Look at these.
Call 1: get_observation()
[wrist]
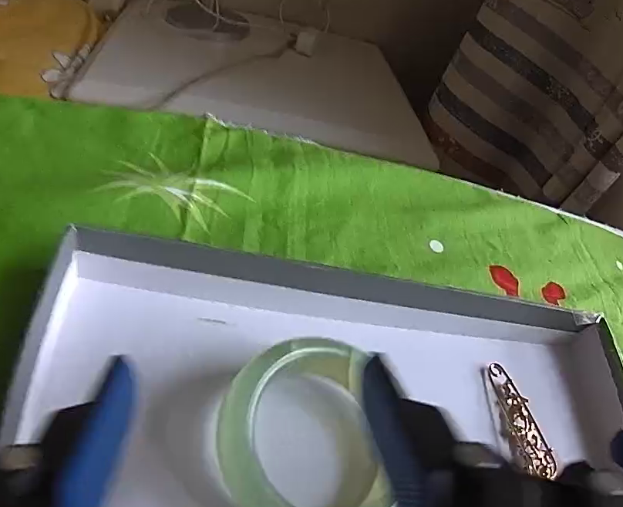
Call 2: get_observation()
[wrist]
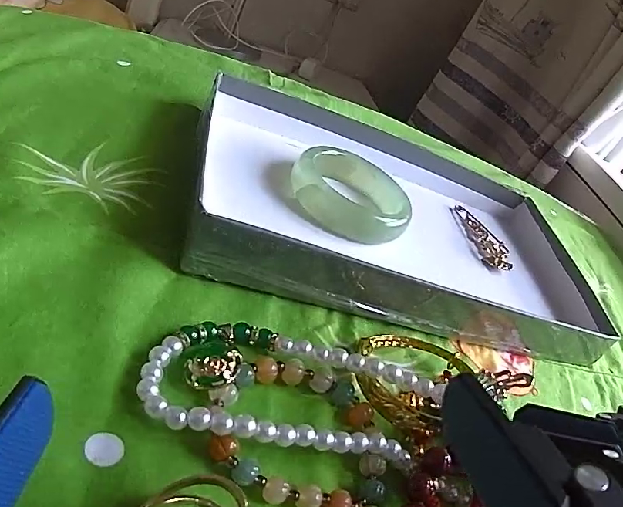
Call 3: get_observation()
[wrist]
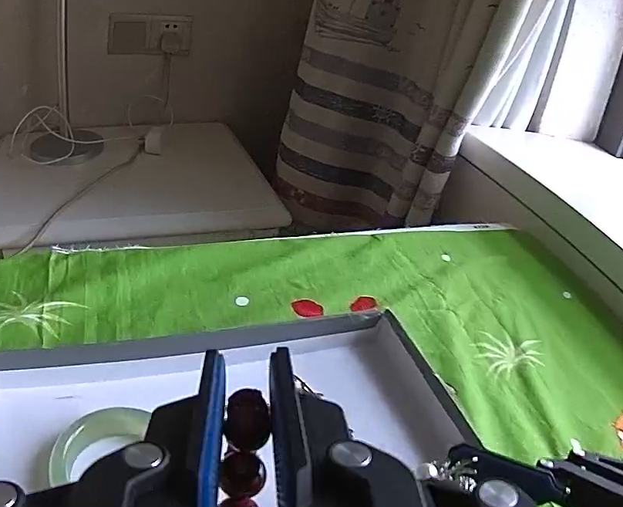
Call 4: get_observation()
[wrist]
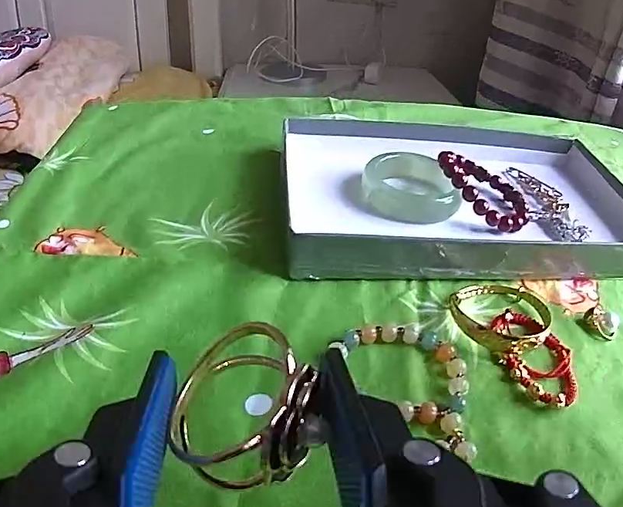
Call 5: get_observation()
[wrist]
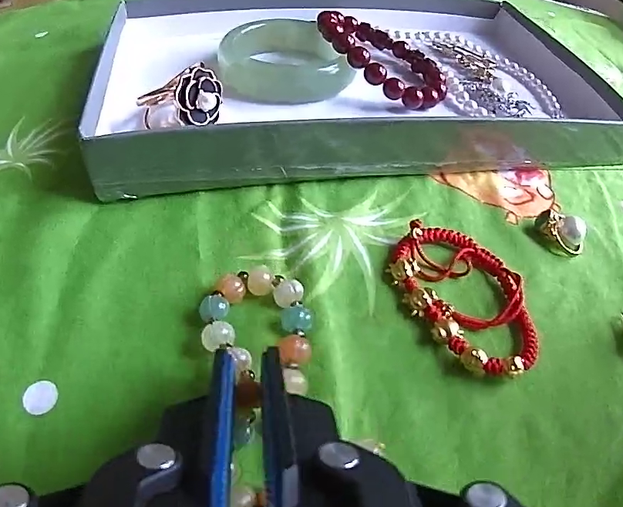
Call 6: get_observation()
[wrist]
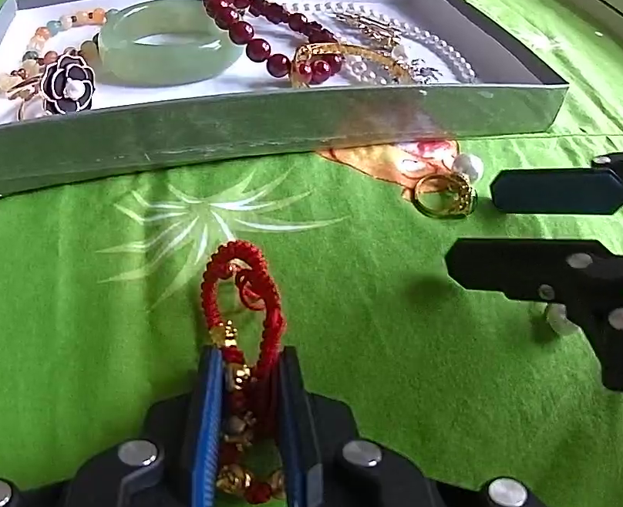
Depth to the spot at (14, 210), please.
Around 6.0 inches.
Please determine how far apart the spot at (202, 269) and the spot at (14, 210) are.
About 3.1 inches.
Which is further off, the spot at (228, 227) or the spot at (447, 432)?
Looks like the spot at (228, 227).
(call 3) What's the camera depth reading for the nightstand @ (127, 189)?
The camera is 29.1 inches from the nightstand @ (127, 189).
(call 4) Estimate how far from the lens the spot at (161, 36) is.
Somewhere near 40.2 inches.
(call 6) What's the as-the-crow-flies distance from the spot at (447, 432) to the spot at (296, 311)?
2.3 inches
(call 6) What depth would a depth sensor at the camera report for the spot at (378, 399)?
About 5.2 inches.
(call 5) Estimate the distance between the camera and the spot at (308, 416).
Estimated at 3.6 inches.
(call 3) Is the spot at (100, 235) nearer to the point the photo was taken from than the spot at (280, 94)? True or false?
True
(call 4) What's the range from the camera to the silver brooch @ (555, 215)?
Approximately 13.0 inches.
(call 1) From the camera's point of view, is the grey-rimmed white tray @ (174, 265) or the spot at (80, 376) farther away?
The more distant is the grey-rimmed white tray @ (174, 265).
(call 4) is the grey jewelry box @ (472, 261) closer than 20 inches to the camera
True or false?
True
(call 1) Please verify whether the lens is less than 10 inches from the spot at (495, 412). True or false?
True
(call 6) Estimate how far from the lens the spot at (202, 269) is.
5.9 inches from the camera.
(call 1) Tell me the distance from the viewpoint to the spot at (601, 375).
The spot at (601, 375) sits about 9.2 inches away.
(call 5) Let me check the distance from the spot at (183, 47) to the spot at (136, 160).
Roughly 5.5 inches.
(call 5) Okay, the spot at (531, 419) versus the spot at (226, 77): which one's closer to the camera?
The spot at (531, 419) is closer.
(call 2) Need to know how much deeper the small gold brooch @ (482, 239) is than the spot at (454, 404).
9.3 inches, approximately.
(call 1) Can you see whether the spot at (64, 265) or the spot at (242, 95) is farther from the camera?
The spot at (242, 95) lies farther out.
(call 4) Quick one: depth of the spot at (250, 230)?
Roughly 12.4 inches from the viewpoint.
